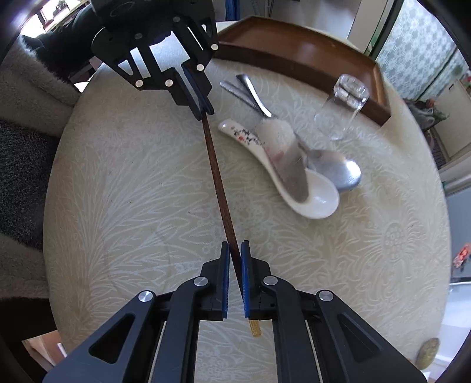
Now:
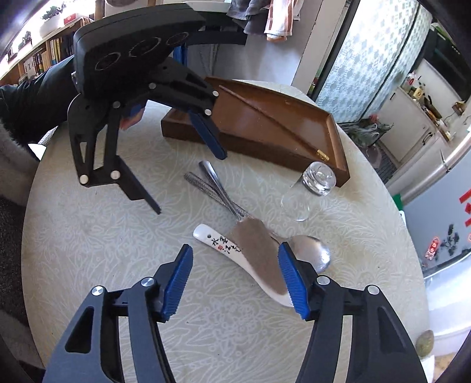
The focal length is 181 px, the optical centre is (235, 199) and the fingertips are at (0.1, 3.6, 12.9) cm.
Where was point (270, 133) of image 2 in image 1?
[311, 62]
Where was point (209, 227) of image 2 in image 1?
[234, 121]
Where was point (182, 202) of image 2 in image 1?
[214, 102]
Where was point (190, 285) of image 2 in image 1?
[202, 173]
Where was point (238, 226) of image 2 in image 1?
[263, 123]
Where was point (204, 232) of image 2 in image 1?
[228, 125]
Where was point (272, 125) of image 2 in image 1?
[314, 57]
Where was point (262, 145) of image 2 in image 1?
[301, 66]
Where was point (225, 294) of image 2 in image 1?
[237, 189]
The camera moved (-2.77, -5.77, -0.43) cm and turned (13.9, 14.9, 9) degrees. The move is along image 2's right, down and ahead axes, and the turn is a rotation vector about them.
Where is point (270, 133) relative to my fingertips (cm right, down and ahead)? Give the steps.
Same point in image 1: (311, 62)
Lens distortion: too large to triangulate
Depth by eye ≈ 25.8 cm
Right of the camera ≈ 5.4 cm
Down from the camera ≈ -9.8 cm
From the fingertips = (right, down, depth) - fingertips = (5.4, -9.8, 25.8) - (0.1, 3.6, 12.9) = (5.3, -13.4, 12.9) cm
If I closed now, would that point be between the fingertips? no
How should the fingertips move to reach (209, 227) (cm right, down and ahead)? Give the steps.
Same point in image 1: (234, 121)
Lens distortion: too large to triangulate
Depth by eye ≈ 17.5 cm
Right of the camera = (x - centre x) * depth / focal length = (209 - 235) * 17.5 / 181 = -2.5 cm
Down from the camera = (y - centre y) * depth / focal length = (227 - 199) * 17.5 / 181 = 2.7 cm
From the fingertips = (right, down, depth) - fingertips = (-2.5, 2.7, 17.5) - (0.1, 3.6, 12.9) = (-2.6, -0.9, 4.6) cm
If I closed now, would that point be between the fingertips? no
